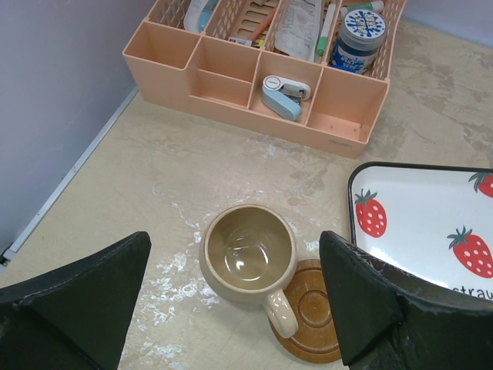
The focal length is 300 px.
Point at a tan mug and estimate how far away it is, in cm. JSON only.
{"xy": [247, 258], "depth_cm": 35.3}
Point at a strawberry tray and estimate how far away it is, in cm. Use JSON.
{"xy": [420, 217], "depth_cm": 38.7}
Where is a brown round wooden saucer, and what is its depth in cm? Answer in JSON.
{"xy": [313, 343], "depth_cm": 32.1}
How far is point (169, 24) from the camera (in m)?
0.447
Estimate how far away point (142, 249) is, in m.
0.138
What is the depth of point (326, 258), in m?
0.136
